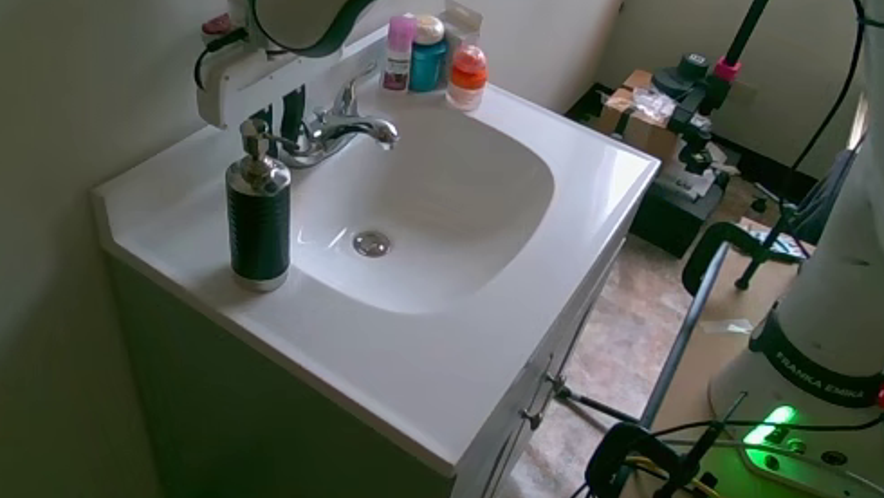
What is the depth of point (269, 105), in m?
0.825
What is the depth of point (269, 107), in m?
0.827
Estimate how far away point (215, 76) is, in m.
0.731
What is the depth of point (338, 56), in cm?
86.8
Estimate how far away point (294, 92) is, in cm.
85.0
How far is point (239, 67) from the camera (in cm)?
74.5
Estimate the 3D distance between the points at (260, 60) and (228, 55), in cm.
3.8
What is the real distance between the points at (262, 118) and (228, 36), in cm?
12.4
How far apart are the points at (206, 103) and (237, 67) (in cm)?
5.2
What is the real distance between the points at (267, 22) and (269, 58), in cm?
16.0
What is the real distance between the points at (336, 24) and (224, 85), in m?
0.189
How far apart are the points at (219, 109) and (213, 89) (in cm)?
2.3
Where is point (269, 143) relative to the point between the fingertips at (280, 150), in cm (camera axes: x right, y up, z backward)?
-0.7, 0.5, 3.4
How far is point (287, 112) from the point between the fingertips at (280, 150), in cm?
5.9
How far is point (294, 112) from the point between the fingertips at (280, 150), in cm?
6.0
